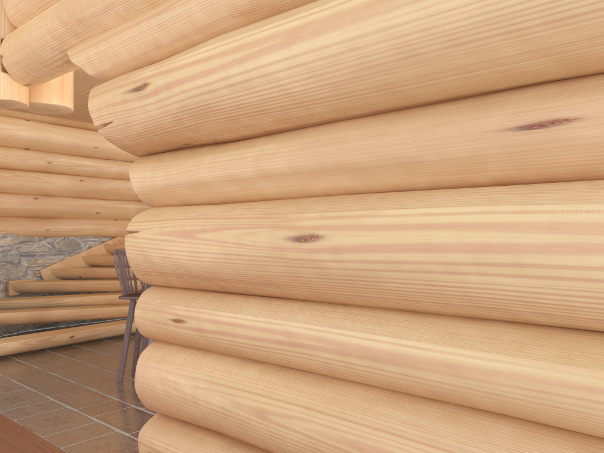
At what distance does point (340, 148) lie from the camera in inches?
82.7

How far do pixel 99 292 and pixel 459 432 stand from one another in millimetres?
8151

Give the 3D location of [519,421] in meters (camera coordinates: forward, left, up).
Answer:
(1.65, -0.69, -0.61)

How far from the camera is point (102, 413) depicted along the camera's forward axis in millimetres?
4279

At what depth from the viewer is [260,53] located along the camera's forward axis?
86.6 inches

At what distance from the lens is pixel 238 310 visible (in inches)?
94.5

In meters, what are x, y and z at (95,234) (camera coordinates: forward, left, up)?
(8.67, 3.43, -0.13)

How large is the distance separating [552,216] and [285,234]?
1.02 metres

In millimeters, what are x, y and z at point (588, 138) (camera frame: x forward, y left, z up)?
(1513, -828, 253)

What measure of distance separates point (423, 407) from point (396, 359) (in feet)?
0.65

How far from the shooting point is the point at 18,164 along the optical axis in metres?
7.75

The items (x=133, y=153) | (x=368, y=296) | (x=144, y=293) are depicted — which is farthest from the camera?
(x=133, y=153)

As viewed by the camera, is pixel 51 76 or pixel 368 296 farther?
pixel 51 76

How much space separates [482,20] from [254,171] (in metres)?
1.19

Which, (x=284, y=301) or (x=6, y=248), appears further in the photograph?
(x=6, y=248)

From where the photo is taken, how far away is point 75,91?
5.73 m

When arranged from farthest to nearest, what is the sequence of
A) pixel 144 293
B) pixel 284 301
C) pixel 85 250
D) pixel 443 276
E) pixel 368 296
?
pixel 85 250
pixel 144 293
pixel 284 301
pixel 368 296
pixel 443 276

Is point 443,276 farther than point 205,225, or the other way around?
point 205,225

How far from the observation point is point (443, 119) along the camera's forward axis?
1831 mm

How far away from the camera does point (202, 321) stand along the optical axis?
2.53 metres

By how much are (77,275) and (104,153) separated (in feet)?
6.76

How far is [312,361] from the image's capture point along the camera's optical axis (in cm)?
210

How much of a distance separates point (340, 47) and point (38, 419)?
3845mm
